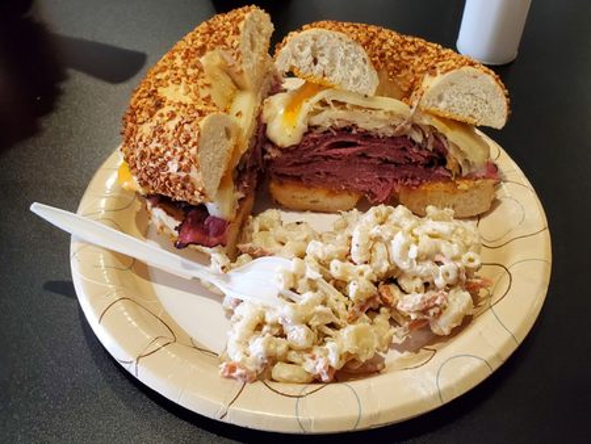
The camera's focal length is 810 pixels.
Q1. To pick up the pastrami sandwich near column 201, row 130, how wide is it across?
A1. 0.061 m

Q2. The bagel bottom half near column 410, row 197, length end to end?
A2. 0.110 m

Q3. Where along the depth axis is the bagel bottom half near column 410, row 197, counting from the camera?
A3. 0.403 m

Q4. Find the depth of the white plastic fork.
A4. 0.348 m

